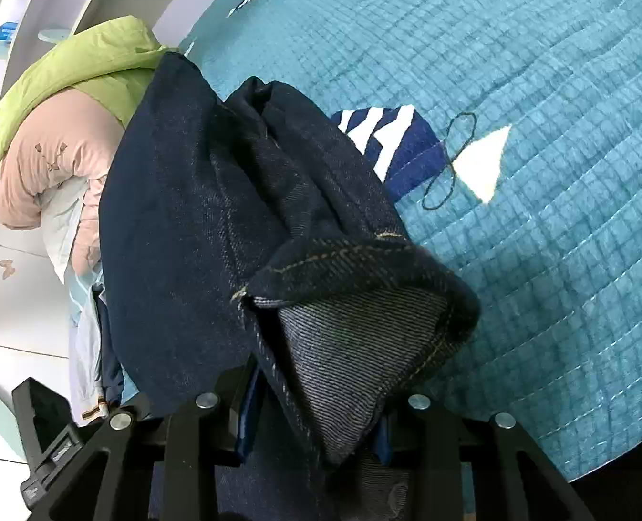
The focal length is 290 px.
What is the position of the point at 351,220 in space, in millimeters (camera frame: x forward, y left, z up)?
(139, -14, 19)

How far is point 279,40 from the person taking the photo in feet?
0.823

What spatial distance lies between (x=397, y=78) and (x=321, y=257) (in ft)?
0.428

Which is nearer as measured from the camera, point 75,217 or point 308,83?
point 308,83

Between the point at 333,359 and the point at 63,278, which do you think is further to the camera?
the point at 63,278

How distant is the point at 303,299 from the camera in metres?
0.077

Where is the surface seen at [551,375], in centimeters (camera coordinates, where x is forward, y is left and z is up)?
(8.2, -9.1, -4.3)

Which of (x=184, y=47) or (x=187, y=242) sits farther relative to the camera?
(x=184, y=47)

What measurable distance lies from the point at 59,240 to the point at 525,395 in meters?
0.887

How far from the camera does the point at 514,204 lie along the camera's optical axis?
0.099 m

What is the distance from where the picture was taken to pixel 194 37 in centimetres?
57.5

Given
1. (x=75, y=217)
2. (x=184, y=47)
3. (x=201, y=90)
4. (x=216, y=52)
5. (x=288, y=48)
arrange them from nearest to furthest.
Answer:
1. (x=201, y=90)
2. (x=288, y=48)
3. (x=216, y=52)
4. (x=75, y=217)
5. (x=184, y=47)

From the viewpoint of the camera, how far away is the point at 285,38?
9.52 inches

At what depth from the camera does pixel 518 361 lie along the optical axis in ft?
0.305

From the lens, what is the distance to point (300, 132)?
7.03 inches

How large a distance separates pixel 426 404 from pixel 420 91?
0.467ft

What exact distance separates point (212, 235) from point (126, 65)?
24.73 inches

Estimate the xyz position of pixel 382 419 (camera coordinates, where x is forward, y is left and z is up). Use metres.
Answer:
(0.075, -0.018, -0.045)

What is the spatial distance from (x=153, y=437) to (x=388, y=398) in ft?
0.228

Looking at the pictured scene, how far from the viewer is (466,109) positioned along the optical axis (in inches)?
4.43

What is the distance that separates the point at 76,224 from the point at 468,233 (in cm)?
76.8

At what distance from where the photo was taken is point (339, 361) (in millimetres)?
79

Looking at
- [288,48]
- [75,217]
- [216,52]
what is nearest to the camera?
[288,48]
